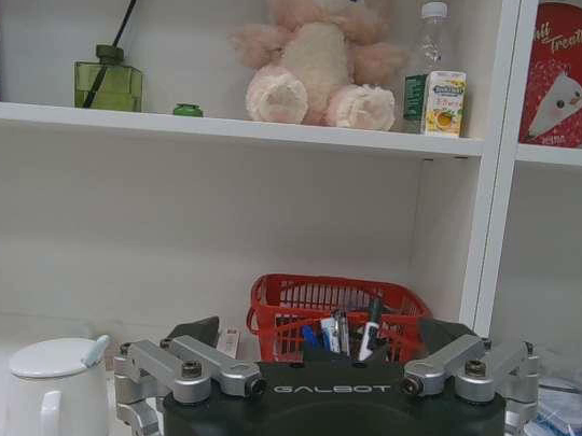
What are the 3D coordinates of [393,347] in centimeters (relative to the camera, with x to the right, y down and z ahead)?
(13.6, 17.1, 55.4)

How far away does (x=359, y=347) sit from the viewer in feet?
1.641

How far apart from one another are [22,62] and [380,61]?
1.882 ft

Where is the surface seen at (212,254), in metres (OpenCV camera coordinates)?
(-0.134, 0.064, 0.728)

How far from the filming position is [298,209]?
715 mm

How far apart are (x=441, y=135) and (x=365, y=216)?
9.37 inches

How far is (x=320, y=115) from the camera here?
56.7 centimetres

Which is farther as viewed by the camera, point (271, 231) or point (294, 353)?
point (271, 231)

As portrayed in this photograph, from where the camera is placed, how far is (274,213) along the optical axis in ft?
2.351

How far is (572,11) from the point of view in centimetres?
59.9

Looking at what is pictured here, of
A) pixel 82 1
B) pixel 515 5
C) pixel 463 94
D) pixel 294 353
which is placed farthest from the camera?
pixel 82 1

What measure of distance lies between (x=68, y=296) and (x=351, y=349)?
52.2cm

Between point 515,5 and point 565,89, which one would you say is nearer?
point 515,5

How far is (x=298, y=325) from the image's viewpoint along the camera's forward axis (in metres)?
0.546

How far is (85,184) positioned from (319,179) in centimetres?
39.4

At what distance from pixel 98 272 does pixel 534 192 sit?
2.480ft

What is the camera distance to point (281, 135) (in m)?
0.468

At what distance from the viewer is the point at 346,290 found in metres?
0.719

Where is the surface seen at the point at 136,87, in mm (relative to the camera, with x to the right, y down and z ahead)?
(-243, -205, 672)

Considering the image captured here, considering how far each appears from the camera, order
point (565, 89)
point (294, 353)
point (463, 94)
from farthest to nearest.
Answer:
point (565, 89), point (294, 353), point (463, 94)

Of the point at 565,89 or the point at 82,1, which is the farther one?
the point at 82,1

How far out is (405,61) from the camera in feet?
1.942

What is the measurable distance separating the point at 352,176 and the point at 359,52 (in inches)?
7.70
